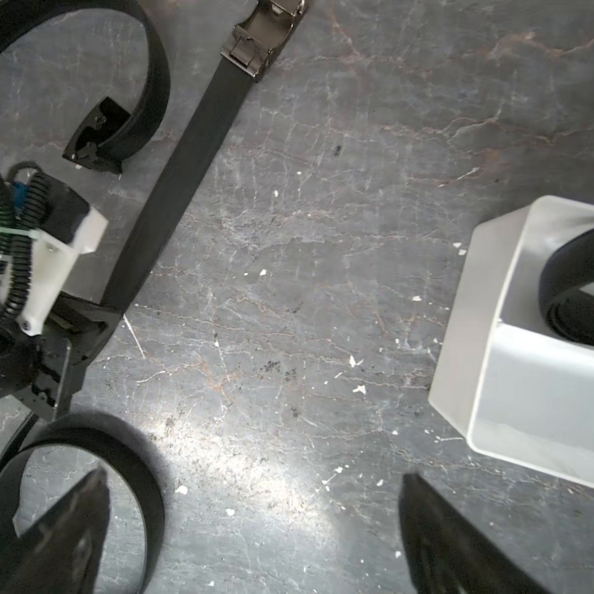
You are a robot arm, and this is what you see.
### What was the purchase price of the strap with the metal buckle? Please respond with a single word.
Unknown

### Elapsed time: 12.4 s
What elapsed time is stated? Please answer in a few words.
12.4 seconds

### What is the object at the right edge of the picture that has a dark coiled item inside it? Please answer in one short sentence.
It is a white open container.

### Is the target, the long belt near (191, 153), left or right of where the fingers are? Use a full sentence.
For alignment with the long belt near (191, 153), the direction of travel is left.

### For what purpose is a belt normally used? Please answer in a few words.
Holding up trousers

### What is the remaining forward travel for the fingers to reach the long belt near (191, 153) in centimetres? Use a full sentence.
The gripper's remaining advance to be level with the long belt near (191, 153) is 27.3 cm.

